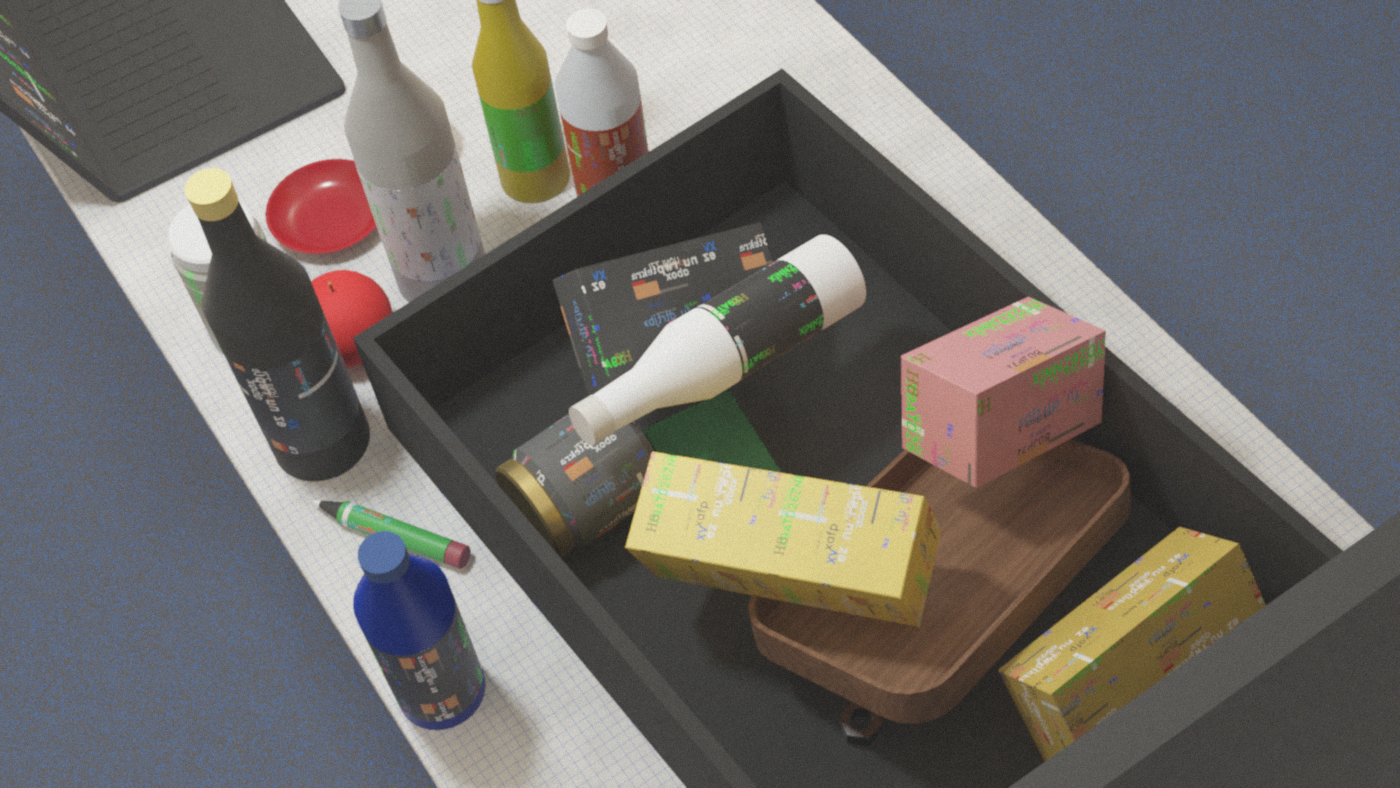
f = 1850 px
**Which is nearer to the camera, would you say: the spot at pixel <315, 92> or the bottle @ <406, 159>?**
the bottle @ <406, 159>

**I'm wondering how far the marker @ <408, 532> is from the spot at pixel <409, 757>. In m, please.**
0.94 metres

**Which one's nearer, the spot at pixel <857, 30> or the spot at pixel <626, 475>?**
the spot at pixel <626, 475>

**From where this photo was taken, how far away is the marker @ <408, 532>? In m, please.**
1.36 metres

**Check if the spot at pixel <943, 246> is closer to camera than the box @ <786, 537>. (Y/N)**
N

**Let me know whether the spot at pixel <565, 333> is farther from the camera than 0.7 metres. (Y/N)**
Y

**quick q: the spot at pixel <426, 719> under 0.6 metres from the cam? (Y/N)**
N

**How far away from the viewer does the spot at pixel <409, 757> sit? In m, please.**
2.23 metres

